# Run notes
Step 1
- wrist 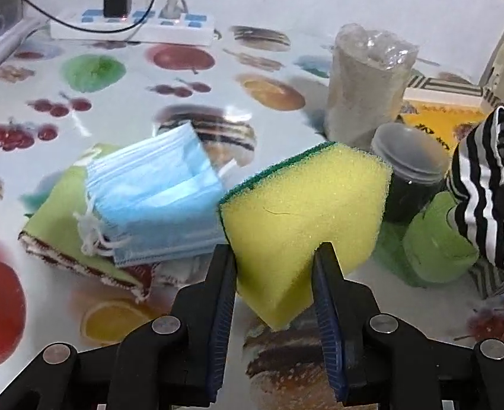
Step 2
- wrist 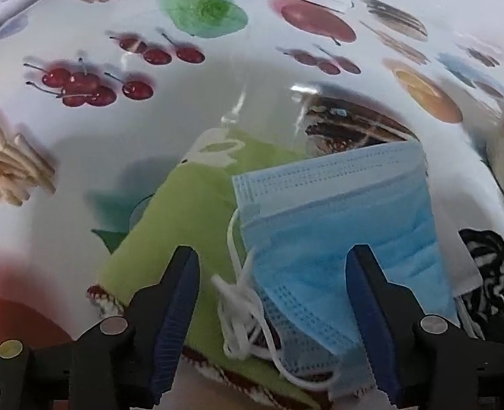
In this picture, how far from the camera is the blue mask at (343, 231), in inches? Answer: 5.1 inches
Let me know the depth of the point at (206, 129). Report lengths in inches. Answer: 8.0 inches
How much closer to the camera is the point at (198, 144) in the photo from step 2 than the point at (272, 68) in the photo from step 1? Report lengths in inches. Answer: 11.9 inches
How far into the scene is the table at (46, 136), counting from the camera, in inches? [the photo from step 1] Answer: 11.7 inches
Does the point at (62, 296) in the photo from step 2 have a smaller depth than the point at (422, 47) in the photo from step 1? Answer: yep
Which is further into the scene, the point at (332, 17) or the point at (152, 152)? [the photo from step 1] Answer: the point at (332, 17)
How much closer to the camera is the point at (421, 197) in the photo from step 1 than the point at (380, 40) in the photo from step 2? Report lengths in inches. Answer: 3.2 inches
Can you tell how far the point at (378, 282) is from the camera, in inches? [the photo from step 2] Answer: 3.8 inches
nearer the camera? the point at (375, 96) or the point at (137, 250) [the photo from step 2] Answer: the point at (137, 250)
